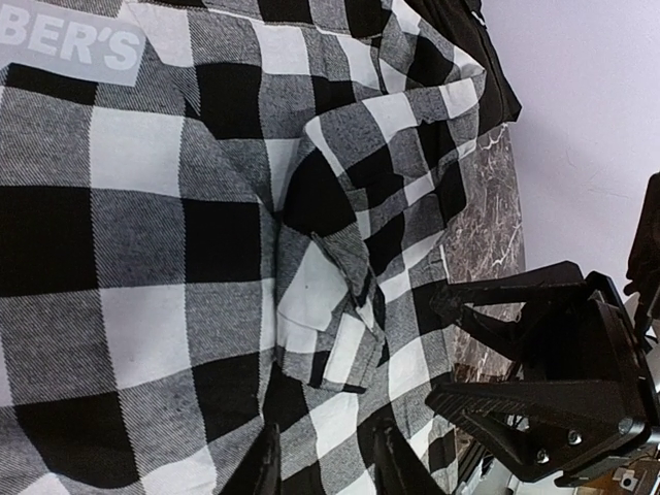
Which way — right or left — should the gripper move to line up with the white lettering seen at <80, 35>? Left.
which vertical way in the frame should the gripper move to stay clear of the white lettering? Down.
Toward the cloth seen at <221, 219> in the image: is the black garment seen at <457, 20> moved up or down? Down.
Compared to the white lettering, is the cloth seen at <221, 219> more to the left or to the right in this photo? Right.
